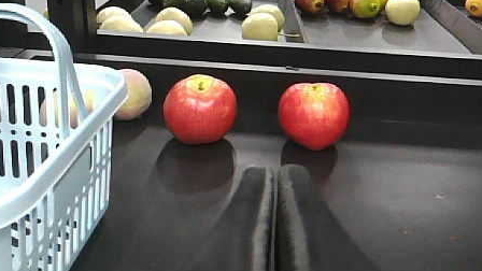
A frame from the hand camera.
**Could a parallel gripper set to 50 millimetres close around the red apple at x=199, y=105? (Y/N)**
N

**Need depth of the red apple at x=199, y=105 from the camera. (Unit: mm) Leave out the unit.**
689

